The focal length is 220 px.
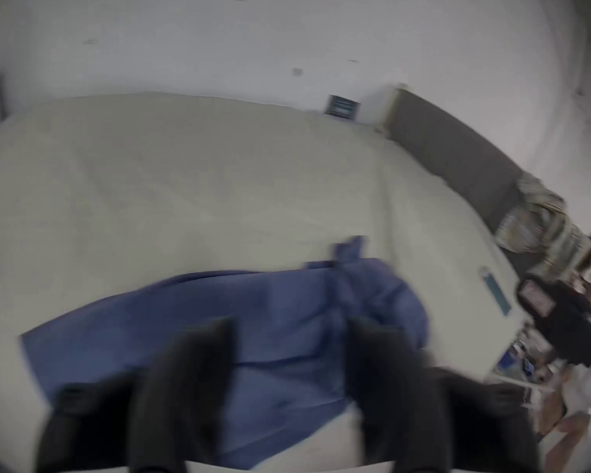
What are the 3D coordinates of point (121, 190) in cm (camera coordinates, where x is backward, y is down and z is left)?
(-29.3, -7.5, 29.9)

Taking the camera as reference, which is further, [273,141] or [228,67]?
[228,67]

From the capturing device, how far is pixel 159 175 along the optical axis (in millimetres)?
345

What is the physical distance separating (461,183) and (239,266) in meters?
0.915

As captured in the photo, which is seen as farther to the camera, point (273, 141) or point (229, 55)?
point (229, 55)

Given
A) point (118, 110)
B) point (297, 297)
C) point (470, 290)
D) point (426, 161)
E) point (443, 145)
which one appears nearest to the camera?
point (297, 297)

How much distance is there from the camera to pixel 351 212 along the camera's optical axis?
1.488 feet

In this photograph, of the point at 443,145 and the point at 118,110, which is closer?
the point at 118,110

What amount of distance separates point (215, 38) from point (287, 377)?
1090mm

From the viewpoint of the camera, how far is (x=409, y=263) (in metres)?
0.410

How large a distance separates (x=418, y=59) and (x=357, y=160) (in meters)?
0.981

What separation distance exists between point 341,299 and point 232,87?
3.209 ft

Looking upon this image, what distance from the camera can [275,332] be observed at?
0.239 meters

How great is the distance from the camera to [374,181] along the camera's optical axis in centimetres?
58.0

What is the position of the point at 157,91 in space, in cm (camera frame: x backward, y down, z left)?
(-69.1, -62.8, 60.2)

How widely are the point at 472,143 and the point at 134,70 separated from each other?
1.447m

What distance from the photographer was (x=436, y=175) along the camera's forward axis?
83.8 cm

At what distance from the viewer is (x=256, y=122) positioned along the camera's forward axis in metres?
0.652

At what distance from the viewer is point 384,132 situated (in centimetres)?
109.0

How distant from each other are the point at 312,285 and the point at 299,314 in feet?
0.146

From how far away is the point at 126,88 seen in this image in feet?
2.003

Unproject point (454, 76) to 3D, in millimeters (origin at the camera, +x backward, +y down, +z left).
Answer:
(-989, -1087, -1145)

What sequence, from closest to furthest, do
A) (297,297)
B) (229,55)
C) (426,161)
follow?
(297,297) < (229,55) < (426,161)
